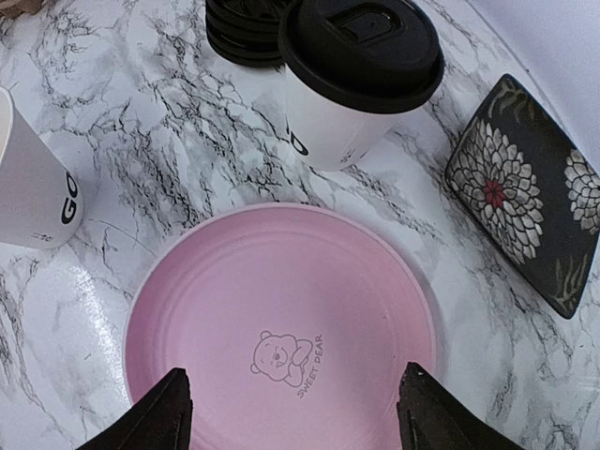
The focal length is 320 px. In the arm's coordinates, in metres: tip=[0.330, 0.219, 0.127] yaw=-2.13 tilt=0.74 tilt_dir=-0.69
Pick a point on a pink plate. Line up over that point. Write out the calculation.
Pink plate: at (294, 319)
Where the gripper would land: (274, 349)
Gap right in the picture ≈ 0.013 m
Gap up in the picture ≈ 0.020 m
Picture right, in the arm's axes = (cos(yaw), sin(yaw)) = (cos(-2.13), sin(-2.13)) = (-0.531, -0.848)
Picture up, in the arm's axes = (-sin(yaw), cos(yaw)) = (0.848, -0.531)
Move = gap right × picture right + gap up × picture up = 0.013 × (-0.531, -0.848) + 0.020 × (0.848, -0.531) = (0.010, -0.022) m
New position = tip + move = (0.330, 0.219) + (0.010, -0.022) = (0.340, 0.197) m
Length of the move = √(0.010² + (-0.022)²) = 0.024 m
Lined up already (within 0.02 m)? 0.024 ≥ 0.02, so no
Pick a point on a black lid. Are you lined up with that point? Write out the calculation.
Black lid: at (369, 55)
Where the gripper would land: (274, 349)
Gap right in the picture ≈ 0.032 m
Gap up in the picture ≈ 0.125 m
Picture right, in the arm's axes = (cos(yaw), sin(yaw)) = (cos(-2.13), sin(-2.13)) = (-0.531, -0.848)
Picture up, in the arm's axes = (-sin(yaw), cos(yaw)) = (0.848, -0.531)
Move = gap right × picture right + gap up × picture up = 0.032 × (-0.531, -0.848) + 0.125 × (0.848, -0.531) = (0.089, -0.094) m
New position = tip + move = (0.330, 0.219) + (0.089, -0.094) = (0.419, 0.125) m
Length of the move = √(0.089² + (-0.094)²) = 0.129 m
Lined up (within 0.02 m)? 0.129 ≥ 0.02, so no
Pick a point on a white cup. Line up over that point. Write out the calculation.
White cup: at (40, 194)
Where the gripper would land: (274, 349)
Gap right in the picture ≈ -0.145 m
Gap up in the picture ≈ 0.084 m
Picture right, in the arm's axes = (cos(yaw), sin(yaw)) = (cos(-2.13), sin(-2.13)) = (-0.531, -0.848)
Picture up, in the arm's axes = (-sin(yaw), cos(yaw)) = (0.848, -0.531)
Move = gap right × picture right + gap up × picture up = -0.145 × (-0.531, -0.848) + 0.084 × (0.848, -0.531) = (0.148, 0.078) m
New position = tip + move = (0.330, 0.219) + (0.148, 0.078) = (0.478, 0.297) m
Length of the move = √(0.148² + 0.078²) = 0.167 m
Lined up already (within 0.02 m)? 0.167 ≥ 0.02, so no
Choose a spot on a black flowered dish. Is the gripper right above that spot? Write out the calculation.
Black flowered dish: at (516, 171)
Where the gripper would land: (274, 349)
Gap right in the picture ≈ 0.229 m
Gap up in the picture ≈ 0.140 m
Picture right, in the arm's axes = (cos(yaw), sin(yaw)) = (cos(-2.13), sin(-2.13)) = (-0.531, -0.848)
Picture up, in the arm's axes = (-sin(yaw), cos(yaw)) = (0.848, -0.531)
Move = gap right × picture right + gap up × picture up = 0.229 × (-0.531, -0.848) + 0.140 × (0.848, -0.531) = (-0.003, -0.269) m
New position = tip + move = (0.330, 0.219) + (-0.003, -0.269) = (0.327, -0.050) m
Length of the move = √((-0.003)² + (-0.269)²) = 0.269 m
Lined up (within 0.02 m)? 0.269 ≥ 0.02, so no
